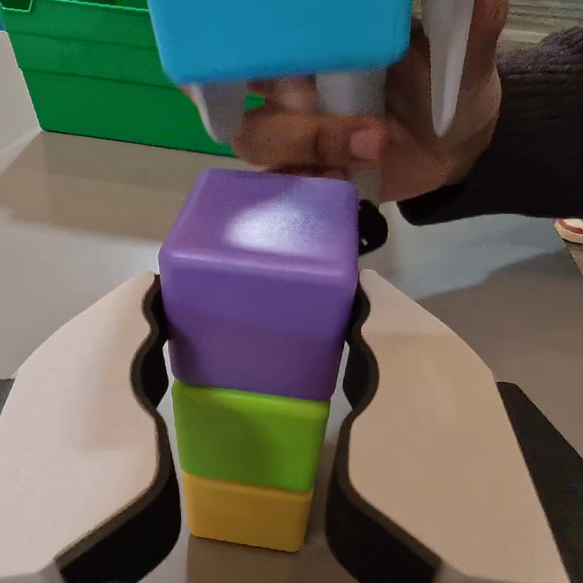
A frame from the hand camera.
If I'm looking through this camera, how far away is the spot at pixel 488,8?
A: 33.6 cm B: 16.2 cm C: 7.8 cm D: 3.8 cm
B
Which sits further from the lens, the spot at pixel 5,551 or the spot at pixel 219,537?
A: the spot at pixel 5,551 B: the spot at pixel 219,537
B
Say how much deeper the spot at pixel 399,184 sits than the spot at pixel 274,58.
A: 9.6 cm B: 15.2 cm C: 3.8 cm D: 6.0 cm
B
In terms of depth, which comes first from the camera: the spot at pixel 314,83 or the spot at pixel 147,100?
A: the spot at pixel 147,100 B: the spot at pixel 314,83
B
